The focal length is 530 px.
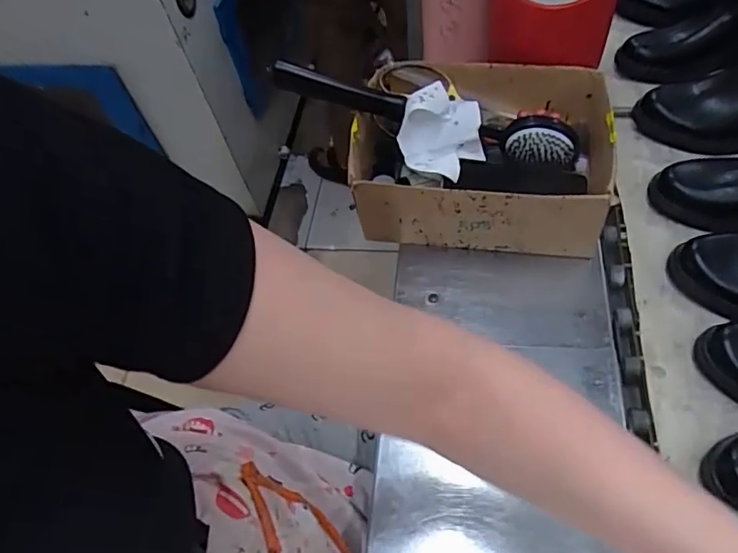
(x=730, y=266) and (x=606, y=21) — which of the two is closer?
(x=730, y=266)

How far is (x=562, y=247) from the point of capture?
56.9cm

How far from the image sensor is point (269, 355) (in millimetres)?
261

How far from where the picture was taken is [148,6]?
1.066 metres

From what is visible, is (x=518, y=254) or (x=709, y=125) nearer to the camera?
(x=518, y=254)

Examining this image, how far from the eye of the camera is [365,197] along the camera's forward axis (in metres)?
0.565

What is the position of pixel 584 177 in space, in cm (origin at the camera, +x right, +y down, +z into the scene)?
(24.0, -11.1, 57.9)

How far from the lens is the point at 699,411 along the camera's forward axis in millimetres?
500

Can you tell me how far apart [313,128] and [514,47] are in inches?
42.02

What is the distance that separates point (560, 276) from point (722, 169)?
23.4 centimetres

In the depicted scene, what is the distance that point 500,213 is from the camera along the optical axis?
53.3 cm

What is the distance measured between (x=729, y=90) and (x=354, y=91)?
1.570ft

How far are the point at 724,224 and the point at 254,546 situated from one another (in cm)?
60.5

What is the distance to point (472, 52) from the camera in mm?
723

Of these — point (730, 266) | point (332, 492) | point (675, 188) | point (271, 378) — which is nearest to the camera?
point (271, 378)

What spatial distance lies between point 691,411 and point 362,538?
33.9 cm

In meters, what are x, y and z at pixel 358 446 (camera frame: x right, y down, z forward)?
(-0.010, 0.171, 0.540)

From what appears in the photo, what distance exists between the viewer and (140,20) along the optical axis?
3.616 feet

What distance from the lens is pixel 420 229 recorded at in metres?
0.593

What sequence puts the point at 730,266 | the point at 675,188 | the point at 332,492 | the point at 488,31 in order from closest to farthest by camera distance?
the point at 332,492
the point at 730,266
the point at 675,188
the point at 488,31

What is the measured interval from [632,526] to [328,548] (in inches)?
9.62

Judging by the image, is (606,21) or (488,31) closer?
(606,21)

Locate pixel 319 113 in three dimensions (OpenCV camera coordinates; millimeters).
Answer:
(-148, -491, 1626)
